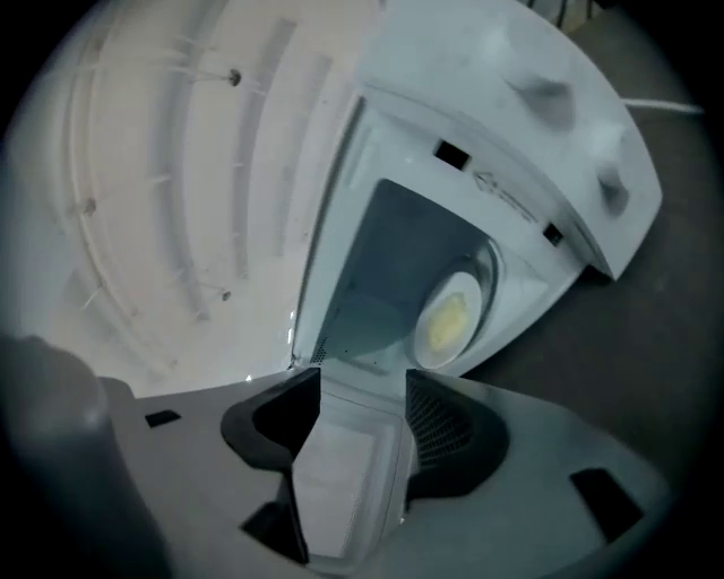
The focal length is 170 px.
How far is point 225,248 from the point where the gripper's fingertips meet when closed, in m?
4.248

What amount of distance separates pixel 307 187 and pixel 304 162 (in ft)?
2.693

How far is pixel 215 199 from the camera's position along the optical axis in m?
2.282

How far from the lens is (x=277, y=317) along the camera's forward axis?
12.744ft

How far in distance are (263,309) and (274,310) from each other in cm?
27.8

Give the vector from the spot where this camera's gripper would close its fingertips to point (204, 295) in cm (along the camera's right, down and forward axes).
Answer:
(-323.9, 9.5, 265.8)

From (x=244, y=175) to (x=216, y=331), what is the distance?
332.9 cm

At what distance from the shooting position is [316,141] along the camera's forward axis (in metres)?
3.794

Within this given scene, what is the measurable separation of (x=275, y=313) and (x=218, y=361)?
1674 mm

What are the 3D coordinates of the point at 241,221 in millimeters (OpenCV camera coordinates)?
(-2645, -1485, 3146)

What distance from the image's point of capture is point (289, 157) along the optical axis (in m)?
3.440

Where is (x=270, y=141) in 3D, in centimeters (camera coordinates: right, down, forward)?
(-190.6, -307.8, 265.4)

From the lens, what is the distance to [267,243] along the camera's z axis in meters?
4.413

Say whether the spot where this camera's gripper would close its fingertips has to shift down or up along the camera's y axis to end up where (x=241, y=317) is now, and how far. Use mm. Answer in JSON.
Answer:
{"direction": "down", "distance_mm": 617}

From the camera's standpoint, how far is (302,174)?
13.738 feet

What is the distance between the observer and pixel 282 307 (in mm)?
4074

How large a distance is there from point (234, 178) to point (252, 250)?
1.901m

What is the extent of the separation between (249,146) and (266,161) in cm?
64.8

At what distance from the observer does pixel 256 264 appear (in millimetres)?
4345

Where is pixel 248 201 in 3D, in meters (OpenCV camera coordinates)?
(-2.416, -1.848, 3.002)

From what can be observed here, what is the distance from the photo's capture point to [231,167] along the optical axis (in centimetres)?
224.0
